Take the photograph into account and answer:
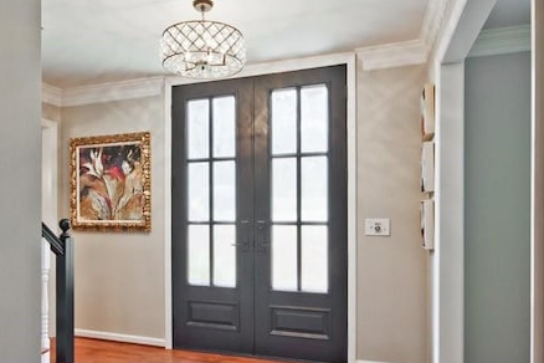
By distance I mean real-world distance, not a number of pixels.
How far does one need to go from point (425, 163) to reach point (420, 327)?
3.97 ft

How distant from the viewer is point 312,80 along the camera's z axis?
3466 millimetres

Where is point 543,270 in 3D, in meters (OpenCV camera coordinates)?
(0.68, 0.23, 1.16)

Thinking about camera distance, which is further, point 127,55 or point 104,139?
point 104,139

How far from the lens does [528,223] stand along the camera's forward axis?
2.96m

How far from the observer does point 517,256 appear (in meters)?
2.98

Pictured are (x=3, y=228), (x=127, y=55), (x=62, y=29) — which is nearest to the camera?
(x=3, y=228)

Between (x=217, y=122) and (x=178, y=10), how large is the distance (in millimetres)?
1169

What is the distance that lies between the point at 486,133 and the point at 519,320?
124 centimetres

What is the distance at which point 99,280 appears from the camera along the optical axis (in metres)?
3.81

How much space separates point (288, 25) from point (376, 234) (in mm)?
1581

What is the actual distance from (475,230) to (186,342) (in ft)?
7.81

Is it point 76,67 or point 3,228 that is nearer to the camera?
point 3,228

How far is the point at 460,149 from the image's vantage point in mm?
2560

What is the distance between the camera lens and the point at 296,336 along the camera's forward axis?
334 centimetres

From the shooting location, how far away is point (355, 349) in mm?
3222

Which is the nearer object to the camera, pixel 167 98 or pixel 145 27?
pixel 145 27

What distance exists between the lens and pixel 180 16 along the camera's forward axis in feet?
8.80

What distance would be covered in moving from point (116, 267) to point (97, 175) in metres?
0.87

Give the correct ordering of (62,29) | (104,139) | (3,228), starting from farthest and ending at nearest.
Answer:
(104,139) → (62,29) → (3,228)

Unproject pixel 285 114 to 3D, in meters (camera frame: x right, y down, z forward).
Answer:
(0.09, -0.52, 3.50)

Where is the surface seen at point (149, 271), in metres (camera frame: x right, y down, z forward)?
(-1.09, 0.80, 3.69)

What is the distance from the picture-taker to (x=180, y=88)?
147 inches
